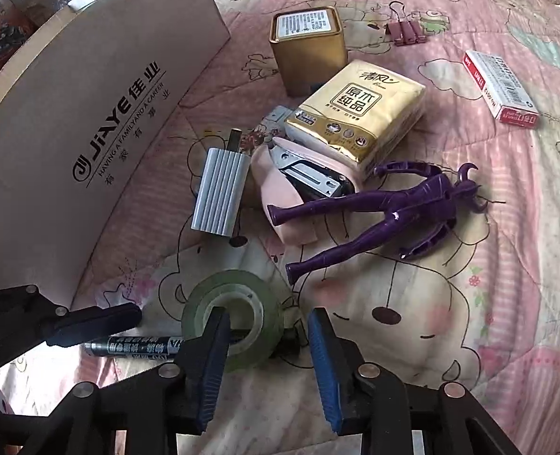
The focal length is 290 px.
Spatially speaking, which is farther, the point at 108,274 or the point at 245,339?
the point at 108,274

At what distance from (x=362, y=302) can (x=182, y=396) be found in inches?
3.61

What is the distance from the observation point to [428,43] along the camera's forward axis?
0.633 feet

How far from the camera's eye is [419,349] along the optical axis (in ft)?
0.380

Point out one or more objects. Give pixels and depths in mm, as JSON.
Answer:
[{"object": "box", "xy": [79, 146], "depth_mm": 149}]

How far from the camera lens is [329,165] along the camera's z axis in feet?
0.459

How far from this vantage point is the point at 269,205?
0.134m

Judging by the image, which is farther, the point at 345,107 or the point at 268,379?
the point at 345,107

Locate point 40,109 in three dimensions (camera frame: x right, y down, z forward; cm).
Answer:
(-13.4, -6.9, 11.3)

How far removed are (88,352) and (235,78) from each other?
235 mm

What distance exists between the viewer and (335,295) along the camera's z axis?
0.135 metres

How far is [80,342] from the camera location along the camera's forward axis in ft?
0.408

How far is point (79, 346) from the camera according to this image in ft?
0.502

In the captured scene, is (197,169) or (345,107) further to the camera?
(197,169)

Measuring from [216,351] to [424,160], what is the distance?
14.7cm

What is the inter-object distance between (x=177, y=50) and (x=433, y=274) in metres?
0.244

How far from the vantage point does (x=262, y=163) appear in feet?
0.500

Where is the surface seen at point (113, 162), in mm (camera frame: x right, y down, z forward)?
(-118, -48, 181)
